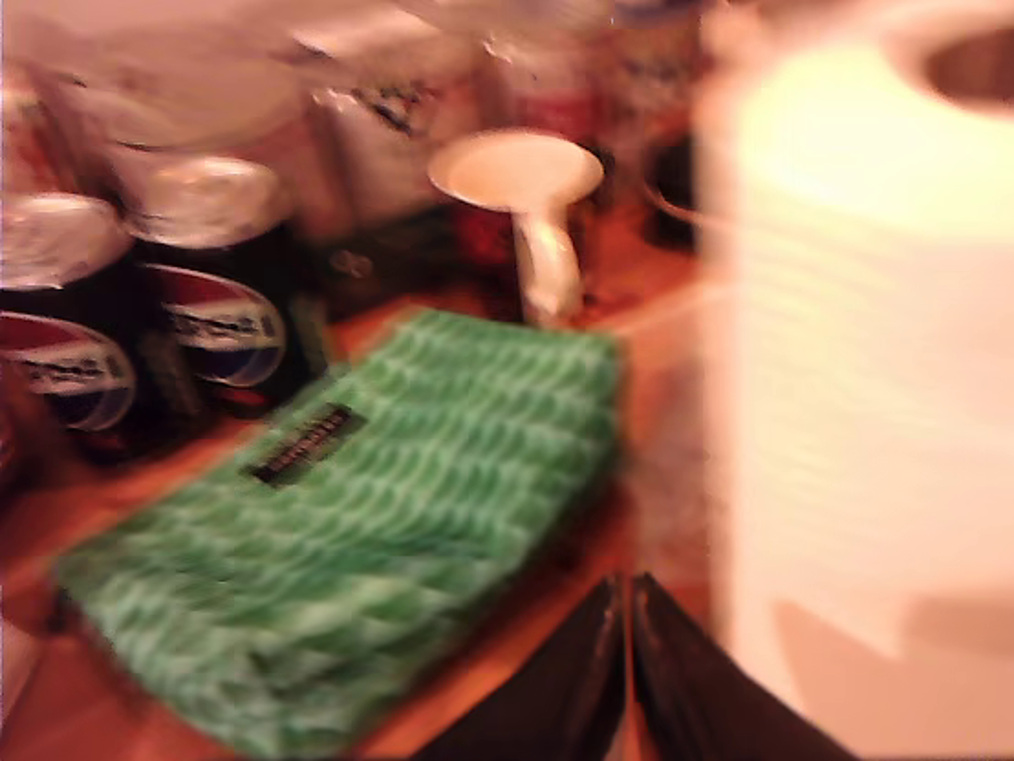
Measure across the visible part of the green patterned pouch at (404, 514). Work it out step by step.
Real size ≈ 20.9 cm
Edges: (148, 691), (620, 366)
Size in pixels = √((620 - 148)² + (691 - 366)²) = 573 px
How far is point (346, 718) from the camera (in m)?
0.277
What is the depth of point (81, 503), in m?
0.384
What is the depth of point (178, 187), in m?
0.358
